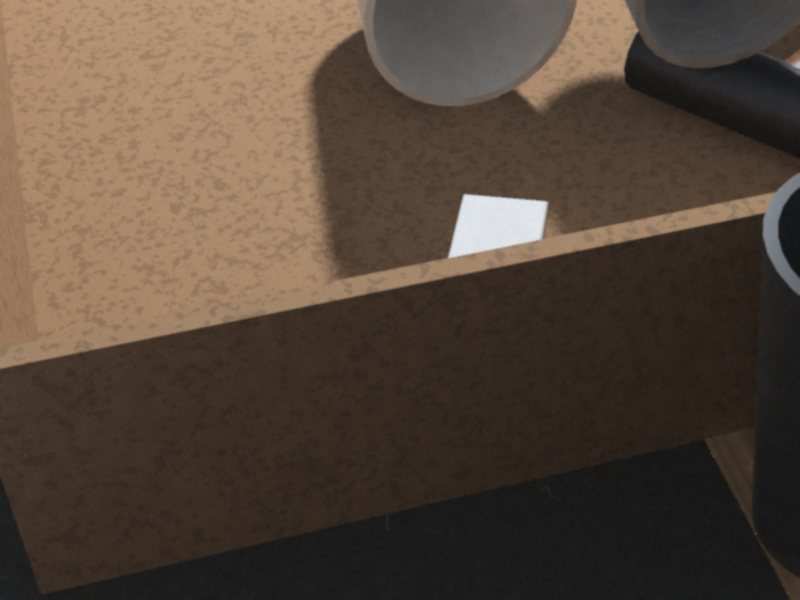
From the camera's point of view, is the surface at <414, 257> or the surface at <654, 289> farther away? Answer in a sentence.
=> Of the surface at <654, 289> and the surface at <414, 257>, the more distant from the viewpoint is the surface at <414, 257>.
From the camera's point of view, is the surface at <109, 68> or the surface at <155, 395> farther away? Answer in a sentence.
=> Of the surface at <155, 395> and the surface at <109, 68>, the more distant from the viewpoint is the surface at <109, 68>.
Let me know the depth of the surface at <147, 523>. Answer in a sentence.
=> From the lens, the surface at <147, 523> is about 32.6 centimetres away.
Camera-to-surface at <331, 292> range? Answer in a sentence.
=> The distance between the lens and the surface at <331, 292> is 29.8 centimetres.
I'm wondering how far the surface at <414, 257> is from the surface at <155, 395>. Answer in a sentence.
=> Going straight from the surface at <155, 395> to the surface at <414, 257> covers 13.6 centimetres.
